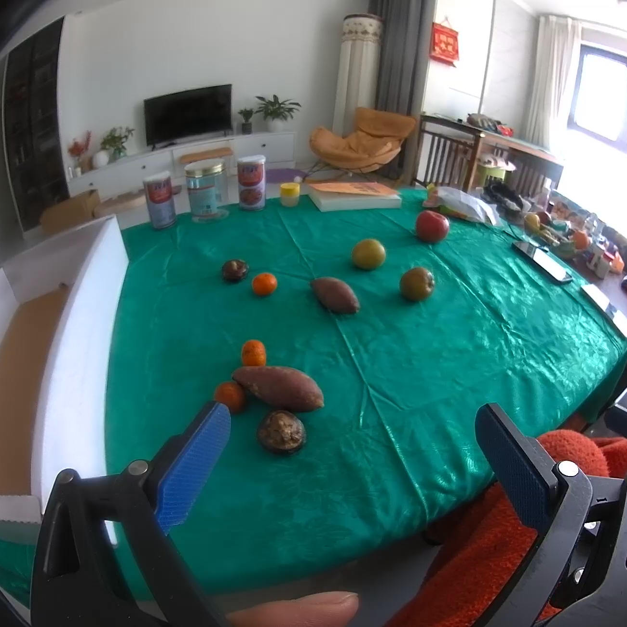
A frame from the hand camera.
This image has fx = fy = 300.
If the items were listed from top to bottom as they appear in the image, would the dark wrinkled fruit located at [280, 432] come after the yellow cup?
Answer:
yes
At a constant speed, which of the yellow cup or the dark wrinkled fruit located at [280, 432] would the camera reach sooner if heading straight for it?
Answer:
the dark wrinkled fruit
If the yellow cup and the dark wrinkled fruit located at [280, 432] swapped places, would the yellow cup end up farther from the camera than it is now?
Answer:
no
